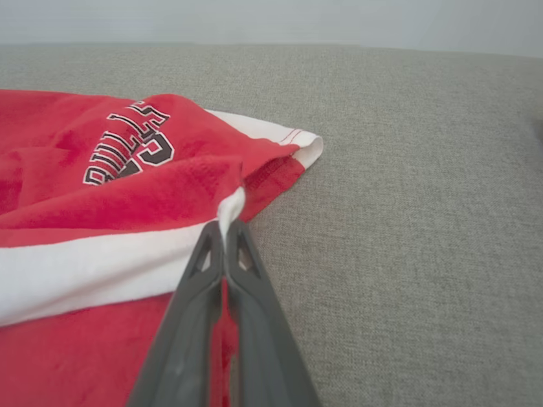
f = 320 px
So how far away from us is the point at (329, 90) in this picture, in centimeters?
Roughly 23.7 centimeters.

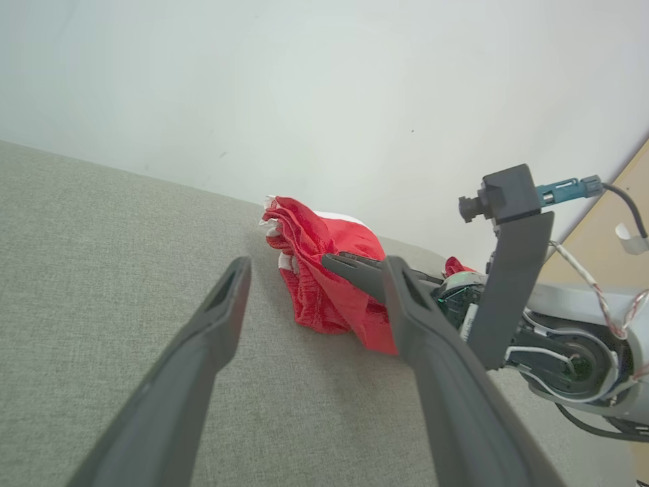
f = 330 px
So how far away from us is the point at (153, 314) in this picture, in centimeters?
Roughly 20.9 centimeters.

